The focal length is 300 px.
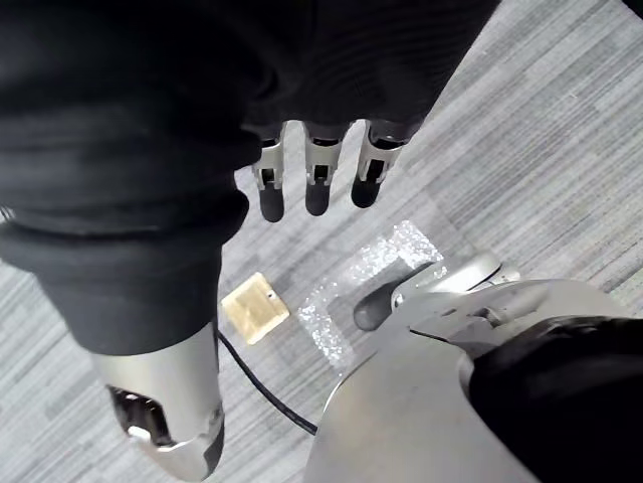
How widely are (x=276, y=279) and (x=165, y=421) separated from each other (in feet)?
1.837

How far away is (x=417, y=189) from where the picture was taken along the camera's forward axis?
1.919 feet

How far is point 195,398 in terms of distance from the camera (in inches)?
2.91

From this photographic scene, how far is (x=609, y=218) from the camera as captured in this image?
0.537 metres

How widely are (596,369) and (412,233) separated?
0.537m

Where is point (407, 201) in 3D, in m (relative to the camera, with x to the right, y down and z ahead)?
(0.183, -0.101, 0.587)

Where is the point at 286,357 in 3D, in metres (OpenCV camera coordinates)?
(-0.055, 0.215, 0.626)

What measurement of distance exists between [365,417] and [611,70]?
2.655ft

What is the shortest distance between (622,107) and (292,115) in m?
0.775

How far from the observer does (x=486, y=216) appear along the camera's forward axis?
0.565 meters

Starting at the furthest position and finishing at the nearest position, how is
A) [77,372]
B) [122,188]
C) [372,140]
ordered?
1. [77,372]
2. [372,140]
3. [122,188]

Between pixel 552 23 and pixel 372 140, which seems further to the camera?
pixel 552 23

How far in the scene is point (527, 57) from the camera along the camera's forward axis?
565 mm

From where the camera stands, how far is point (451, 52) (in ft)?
0.219

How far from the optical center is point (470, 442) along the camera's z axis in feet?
0.170

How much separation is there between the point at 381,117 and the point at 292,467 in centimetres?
72.1

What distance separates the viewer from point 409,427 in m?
0.061

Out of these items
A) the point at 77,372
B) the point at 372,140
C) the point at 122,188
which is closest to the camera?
the point at 122,188

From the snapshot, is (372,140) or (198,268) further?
(372,140)

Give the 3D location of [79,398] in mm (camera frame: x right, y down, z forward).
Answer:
(-550, 342, 708)

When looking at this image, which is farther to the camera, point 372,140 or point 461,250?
point 461,250

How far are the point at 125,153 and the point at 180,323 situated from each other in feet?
0.119

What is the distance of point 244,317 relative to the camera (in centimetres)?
64.5
